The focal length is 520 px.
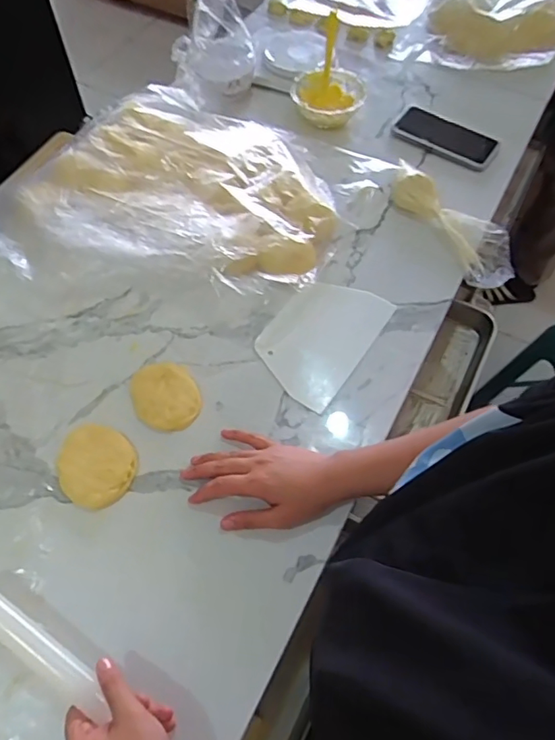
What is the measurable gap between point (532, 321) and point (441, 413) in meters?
0.951

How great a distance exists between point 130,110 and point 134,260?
0.311 meters

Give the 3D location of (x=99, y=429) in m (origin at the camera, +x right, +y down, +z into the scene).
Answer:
(-0.196, 0.066, 0.577)

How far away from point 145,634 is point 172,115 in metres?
0.707

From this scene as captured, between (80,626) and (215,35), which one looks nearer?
(80,626)

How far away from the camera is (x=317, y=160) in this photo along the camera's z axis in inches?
30.94

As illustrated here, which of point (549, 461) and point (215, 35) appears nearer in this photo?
point (549, 461)

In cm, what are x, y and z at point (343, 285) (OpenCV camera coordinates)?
(8.7, -11.1, 69.0)

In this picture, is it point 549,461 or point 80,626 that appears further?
point 80,626

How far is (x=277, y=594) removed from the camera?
1.676 ft

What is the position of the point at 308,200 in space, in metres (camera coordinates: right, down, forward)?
(0.041, -0.228, 0.703)

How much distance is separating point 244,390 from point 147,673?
29.7 cm

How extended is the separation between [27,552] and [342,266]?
0.503m

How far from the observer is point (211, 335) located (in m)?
0.646

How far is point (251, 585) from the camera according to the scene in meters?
0.514

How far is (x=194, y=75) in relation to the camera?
834 mm

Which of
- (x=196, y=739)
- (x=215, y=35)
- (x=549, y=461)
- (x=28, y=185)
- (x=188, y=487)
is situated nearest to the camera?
(x=549, y=461)

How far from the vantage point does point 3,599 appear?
18.55 inches

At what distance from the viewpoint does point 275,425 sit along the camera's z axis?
1.940ft

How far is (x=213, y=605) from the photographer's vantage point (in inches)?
19.85

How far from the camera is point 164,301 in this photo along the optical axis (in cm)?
64.4

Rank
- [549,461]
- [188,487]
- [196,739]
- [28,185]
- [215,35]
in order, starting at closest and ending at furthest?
[549,461] → [196,739] → [188,487] → [28,185] → [215,35]

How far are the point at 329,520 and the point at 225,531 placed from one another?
0.107 meters
